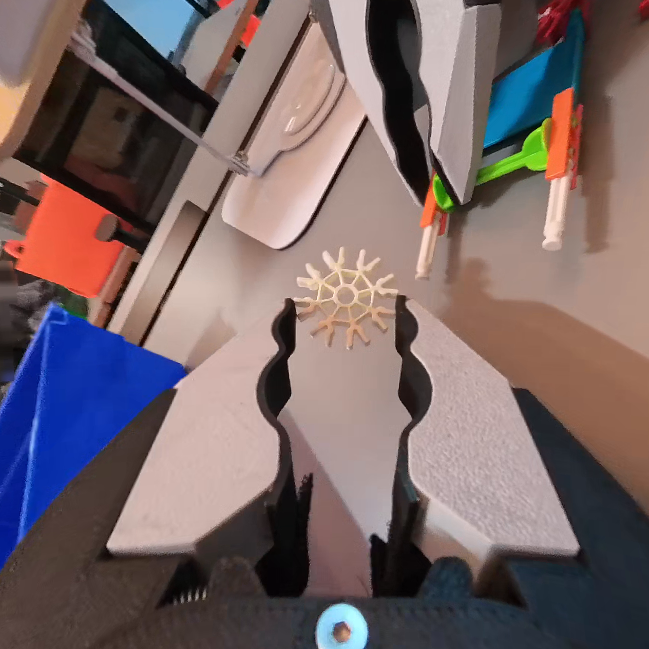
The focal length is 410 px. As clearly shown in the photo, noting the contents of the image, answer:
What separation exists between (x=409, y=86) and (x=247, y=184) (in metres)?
0.229

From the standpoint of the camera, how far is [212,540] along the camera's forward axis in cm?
6.3

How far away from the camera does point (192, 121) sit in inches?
52.93

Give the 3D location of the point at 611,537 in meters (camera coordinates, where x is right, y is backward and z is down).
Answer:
(0.044, -0.059, 0.033)

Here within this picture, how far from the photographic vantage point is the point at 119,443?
0.264 feet

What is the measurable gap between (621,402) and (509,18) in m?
0.142

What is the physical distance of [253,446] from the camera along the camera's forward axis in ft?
0.257

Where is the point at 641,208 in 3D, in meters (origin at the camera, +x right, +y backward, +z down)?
(0.101, -0.129, -0.037)

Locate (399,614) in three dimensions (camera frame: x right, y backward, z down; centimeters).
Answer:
(0.9, -4.8, 3.6)

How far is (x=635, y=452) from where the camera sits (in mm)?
107

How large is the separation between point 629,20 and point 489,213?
8.3cm

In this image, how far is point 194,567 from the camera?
6.2 centimetres

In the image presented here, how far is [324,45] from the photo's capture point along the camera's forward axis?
0.351 meters

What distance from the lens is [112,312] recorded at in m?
1.909

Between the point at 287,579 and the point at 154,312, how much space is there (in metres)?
0.364

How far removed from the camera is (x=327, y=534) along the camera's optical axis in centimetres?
17.6
